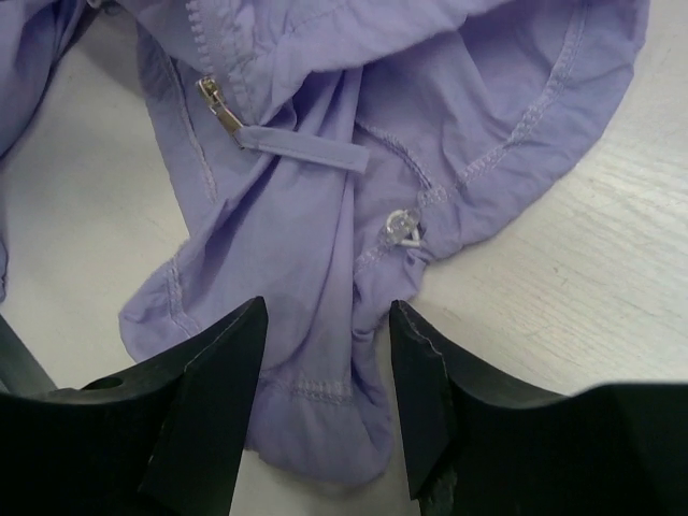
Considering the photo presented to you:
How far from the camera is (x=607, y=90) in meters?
0.15

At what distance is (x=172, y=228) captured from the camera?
0.21 meters

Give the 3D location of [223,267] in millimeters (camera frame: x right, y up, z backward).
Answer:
(-50, -1, -175)

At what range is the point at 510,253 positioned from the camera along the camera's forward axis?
0.15 metres

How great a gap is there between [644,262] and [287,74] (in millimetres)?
136

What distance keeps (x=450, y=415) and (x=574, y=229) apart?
0.329 feet

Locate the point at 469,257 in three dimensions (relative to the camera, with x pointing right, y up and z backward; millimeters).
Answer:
(46, 3, -154)

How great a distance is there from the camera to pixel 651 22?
0.15 m

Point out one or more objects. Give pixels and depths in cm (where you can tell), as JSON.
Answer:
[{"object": "clear cord stopper", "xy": [404, 228]}, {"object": "slider", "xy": [217, 108], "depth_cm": 16.9}]

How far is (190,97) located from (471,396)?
0.19 metres

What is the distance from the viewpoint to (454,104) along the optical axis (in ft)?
0.50

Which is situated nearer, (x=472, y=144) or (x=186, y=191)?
(x=472, y=144)

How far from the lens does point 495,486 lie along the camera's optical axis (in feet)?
0.20

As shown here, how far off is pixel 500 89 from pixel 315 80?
7.0 cm

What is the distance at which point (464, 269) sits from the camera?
15.4 centimetres

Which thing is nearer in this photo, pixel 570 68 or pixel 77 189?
pixel 570 68

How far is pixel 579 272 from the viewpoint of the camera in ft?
0.46

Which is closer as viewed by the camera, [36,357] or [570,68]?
[570,68]
